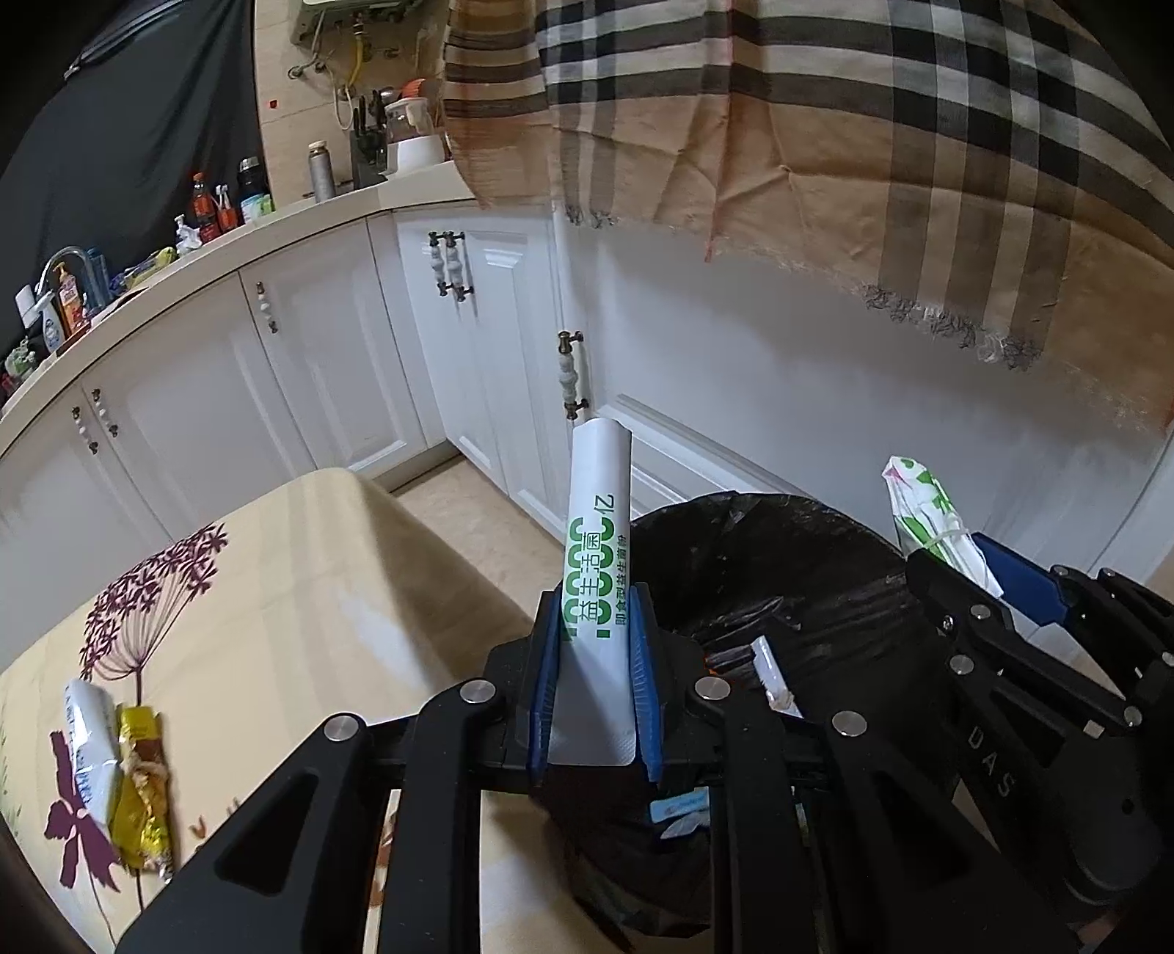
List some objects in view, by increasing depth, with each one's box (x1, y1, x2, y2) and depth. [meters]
white plastic wrapper: [549, 418, 637, 765], 0.099 m
white plastic wrapper: [751, 636, 803, 718], 0.279 m
black trash bag: [535, 493, 957, 947], 0.294 m
white cabinet: [396, 209, 569, 537], 0.709 m
white cabinet: [367, 212, 445, 448], 0.756 m
white cabinet: [240, 221, 426, 476], 0.767 m
silver bottle: [308, 141, 336, 203], 0.840 m

